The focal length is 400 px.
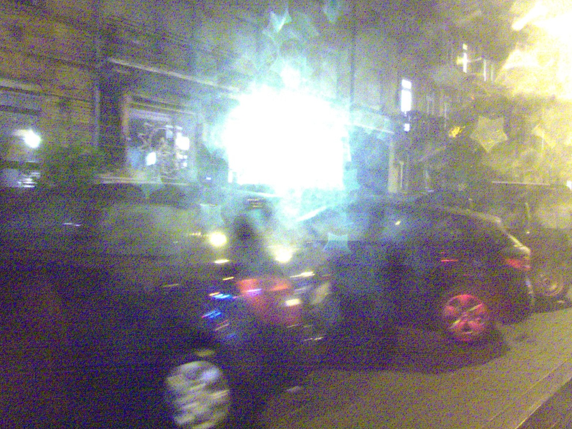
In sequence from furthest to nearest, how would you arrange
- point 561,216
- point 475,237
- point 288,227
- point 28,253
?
point 561,216 > point 475,237 > point 288,227 > point 28,253

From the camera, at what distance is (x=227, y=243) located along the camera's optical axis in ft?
12.9

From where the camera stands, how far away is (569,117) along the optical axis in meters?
34.5

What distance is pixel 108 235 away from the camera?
108 inches

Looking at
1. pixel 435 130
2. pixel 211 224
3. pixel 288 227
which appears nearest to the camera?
pixel 211 224

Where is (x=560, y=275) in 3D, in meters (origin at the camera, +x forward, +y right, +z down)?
(6.29, 4.33, 0.93)

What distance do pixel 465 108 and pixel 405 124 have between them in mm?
2794

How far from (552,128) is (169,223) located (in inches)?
1565

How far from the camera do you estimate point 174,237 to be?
266 cm

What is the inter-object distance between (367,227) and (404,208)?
0.50m

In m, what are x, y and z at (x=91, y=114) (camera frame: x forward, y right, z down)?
(10.34, -5.13, -2.54)

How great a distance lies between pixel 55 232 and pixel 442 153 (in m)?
18.8

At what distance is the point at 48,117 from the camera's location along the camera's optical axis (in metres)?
9.67

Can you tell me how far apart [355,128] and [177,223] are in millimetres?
15310

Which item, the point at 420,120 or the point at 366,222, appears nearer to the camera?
the point at 366,222

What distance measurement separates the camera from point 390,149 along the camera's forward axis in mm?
18765

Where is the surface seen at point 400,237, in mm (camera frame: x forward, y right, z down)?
(4546, 1312, 250)

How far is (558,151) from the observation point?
34450 mm

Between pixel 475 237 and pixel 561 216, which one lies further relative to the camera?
pixel 561 216

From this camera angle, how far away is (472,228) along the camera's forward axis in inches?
173

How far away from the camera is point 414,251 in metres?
4.34

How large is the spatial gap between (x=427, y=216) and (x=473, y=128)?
14.7 meters

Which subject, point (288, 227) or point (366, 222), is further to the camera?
point (366, 222)
